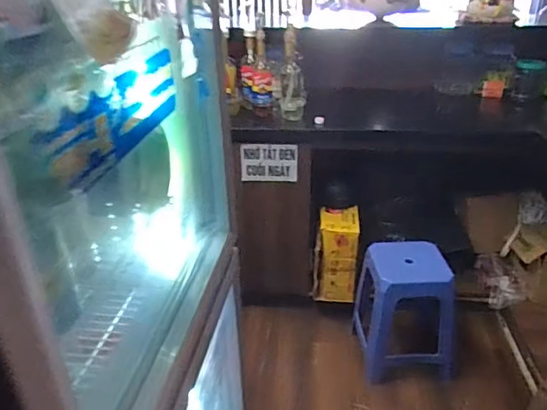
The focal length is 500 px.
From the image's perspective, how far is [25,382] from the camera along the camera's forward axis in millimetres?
328

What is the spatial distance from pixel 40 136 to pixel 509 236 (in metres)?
2.104

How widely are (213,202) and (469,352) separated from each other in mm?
1610

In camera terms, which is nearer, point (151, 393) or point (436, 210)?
point (151, 393)

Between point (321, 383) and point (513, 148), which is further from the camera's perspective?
point (513, 148)

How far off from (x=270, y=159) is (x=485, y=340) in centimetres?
115.1

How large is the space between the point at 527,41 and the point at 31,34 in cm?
207.2

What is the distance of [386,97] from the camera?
7.331 feet

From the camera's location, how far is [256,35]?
1804 millimetres

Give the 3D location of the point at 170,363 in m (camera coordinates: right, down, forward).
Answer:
(-0.126, 0.194, 0.608)

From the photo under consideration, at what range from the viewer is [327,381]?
1798mm

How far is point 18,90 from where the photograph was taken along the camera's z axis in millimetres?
298

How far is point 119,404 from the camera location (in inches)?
22.13

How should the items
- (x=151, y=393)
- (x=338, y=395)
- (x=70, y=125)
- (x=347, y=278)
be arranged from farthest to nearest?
(x=347, y=278), (x=338, y=395), (x=151, y=393), (x=70, y=125)

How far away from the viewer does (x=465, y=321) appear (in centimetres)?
207.3

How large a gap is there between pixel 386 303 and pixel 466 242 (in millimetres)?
730

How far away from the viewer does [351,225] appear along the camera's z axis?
75.91 inches

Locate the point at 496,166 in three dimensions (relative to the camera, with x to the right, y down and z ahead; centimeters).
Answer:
(97.9, -16.9, 218.6)

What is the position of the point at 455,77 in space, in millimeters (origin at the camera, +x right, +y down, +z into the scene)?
(779, -543, 2120)

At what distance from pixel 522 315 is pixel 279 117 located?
1272mm

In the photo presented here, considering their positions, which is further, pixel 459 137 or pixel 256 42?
pixel 459 137

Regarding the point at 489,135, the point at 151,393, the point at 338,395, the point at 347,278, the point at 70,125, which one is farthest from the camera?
the point at 489,135

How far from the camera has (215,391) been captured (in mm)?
1088
